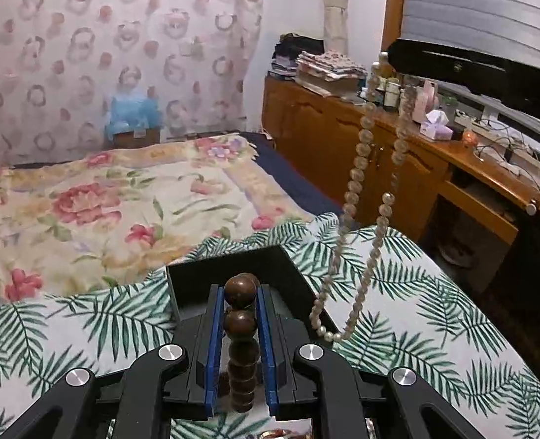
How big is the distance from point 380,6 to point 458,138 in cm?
101.5

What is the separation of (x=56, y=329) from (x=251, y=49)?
215.2 centimetres

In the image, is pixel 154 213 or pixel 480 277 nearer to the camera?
pixel 154 213

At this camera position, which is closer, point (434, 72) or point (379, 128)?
point (434, 72)

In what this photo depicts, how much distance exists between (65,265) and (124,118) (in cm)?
137.5

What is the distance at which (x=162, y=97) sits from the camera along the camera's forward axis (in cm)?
183.3

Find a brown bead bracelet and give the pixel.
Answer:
(239, 341)

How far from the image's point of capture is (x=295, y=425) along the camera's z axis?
225mm

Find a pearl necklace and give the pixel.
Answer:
(352, 198)

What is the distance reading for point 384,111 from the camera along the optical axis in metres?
1.590

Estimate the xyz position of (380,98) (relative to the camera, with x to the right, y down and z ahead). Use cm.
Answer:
(69.4, -73.7, 167.6)

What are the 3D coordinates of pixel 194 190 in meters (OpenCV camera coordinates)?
(-0.272, -0.106, 1.077)

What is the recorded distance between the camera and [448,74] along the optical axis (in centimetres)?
11.4

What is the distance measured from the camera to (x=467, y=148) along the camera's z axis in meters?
1.247

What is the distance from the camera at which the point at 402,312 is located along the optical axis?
1.144 ft

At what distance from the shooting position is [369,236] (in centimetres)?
47.0

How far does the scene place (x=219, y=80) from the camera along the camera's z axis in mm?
1933

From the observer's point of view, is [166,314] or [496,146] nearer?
[166,314]

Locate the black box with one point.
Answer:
(238,267)

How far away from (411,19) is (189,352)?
209.4cm
